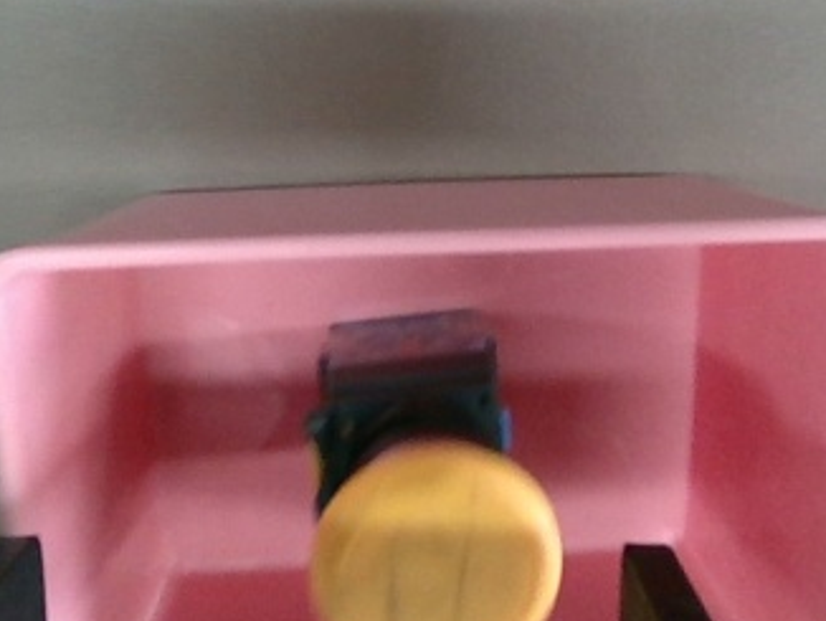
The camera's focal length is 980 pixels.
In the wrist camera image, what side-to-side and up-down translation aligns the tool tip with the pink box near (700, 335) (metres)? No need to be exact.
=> 0.08 meters to the right; 0.02 meters up.
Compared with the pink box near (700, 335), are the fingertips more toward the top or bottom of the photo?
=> Bottom.
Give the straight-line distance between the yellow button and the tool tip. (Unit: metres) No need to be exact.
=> 0.02 meters.
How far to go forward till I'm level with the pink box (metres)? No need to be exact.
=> 0.07 meters.
